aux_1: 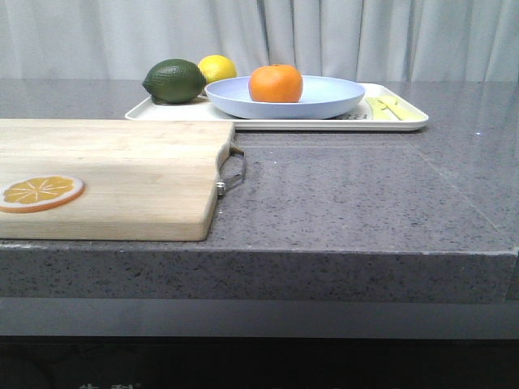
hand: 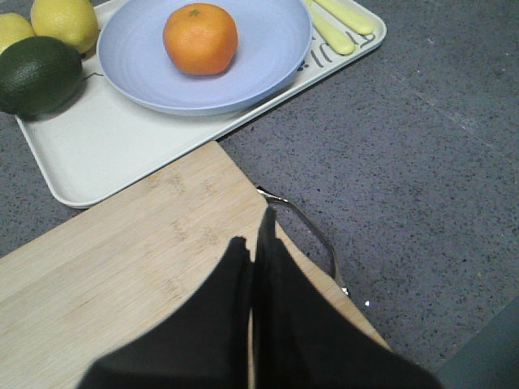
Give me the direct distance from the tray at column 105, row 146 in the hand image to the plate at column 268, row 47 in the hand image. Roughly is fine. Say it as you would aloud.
one hundred ninety-nine millimetres

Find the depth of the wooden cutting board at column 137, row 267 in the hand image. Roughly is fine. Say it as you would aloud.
two hundred ninety-four millimetres

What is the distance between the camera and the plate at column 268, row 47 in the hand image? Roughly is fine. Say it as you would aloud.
four hundred thirty-six millimetres

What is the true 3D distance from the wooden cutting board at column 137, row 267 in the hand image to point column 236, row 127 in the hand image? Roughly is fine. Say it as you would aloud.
one hundred fifty-six millimetres

